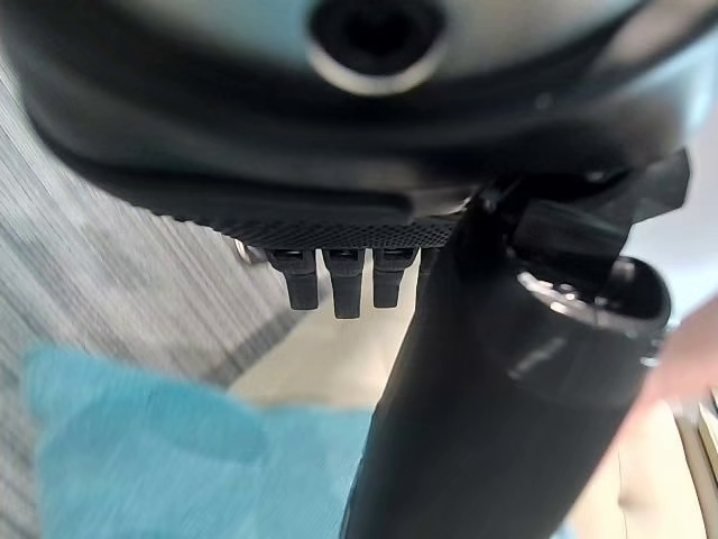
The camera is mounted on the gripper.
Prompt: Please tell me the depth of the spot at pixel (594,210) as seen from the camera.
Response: 8.0 centimeters.

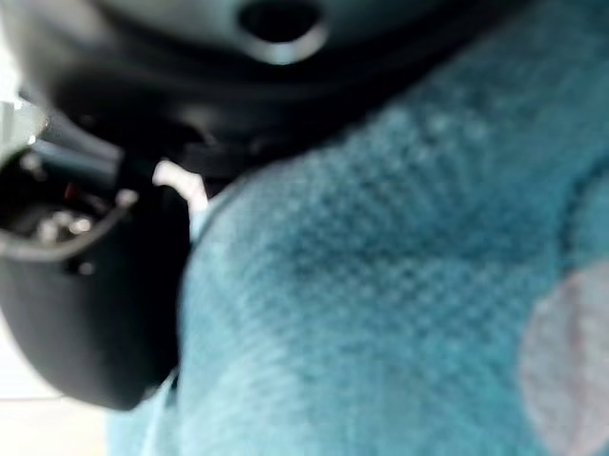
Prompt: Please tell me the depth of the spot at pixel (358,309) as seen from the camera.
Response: 6.1 centimeters.

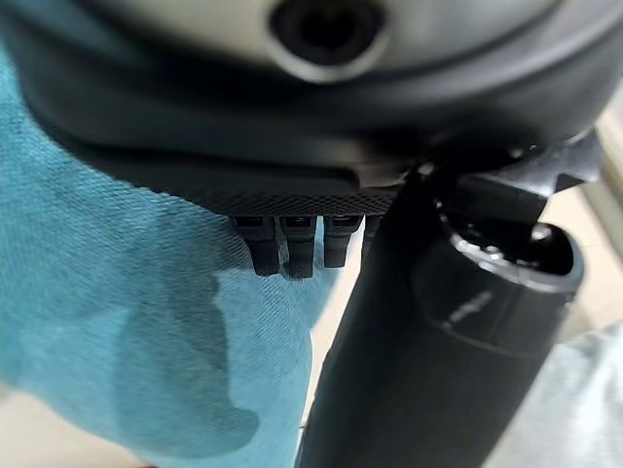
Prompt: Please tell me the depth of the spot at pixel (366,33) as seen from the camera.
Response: 4.6 centimeters.

